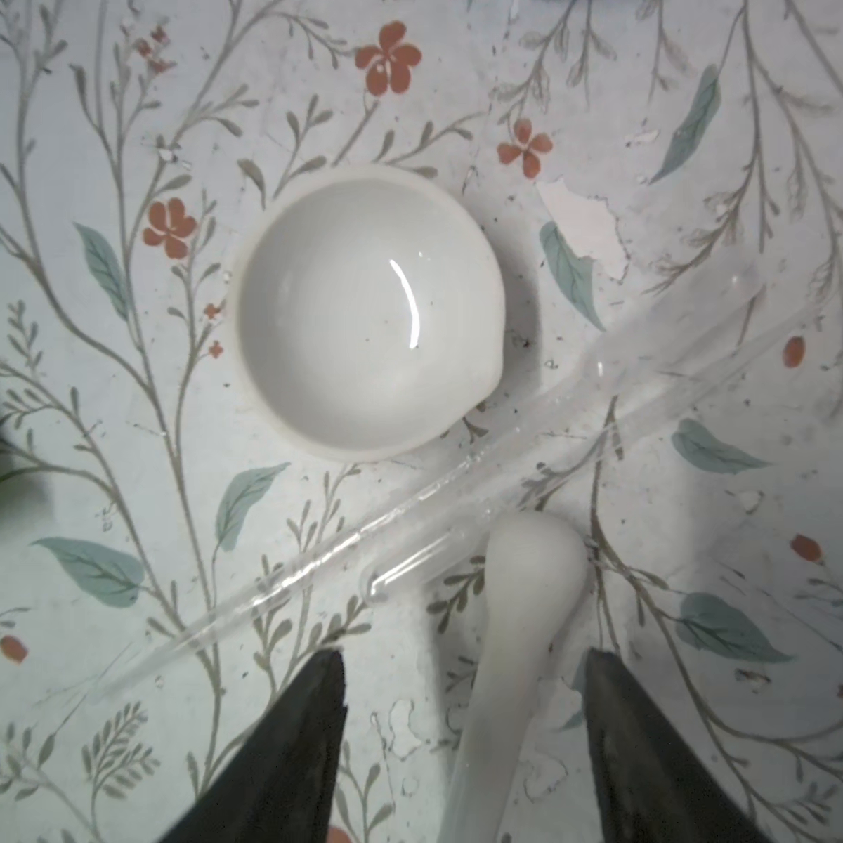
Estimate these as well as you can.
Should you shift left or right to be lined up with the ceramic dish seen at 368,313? Left.
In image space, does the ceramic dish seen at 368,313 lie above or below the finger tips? Above.
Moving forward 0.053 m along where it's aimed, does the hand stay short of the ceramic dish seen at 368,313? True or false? True.
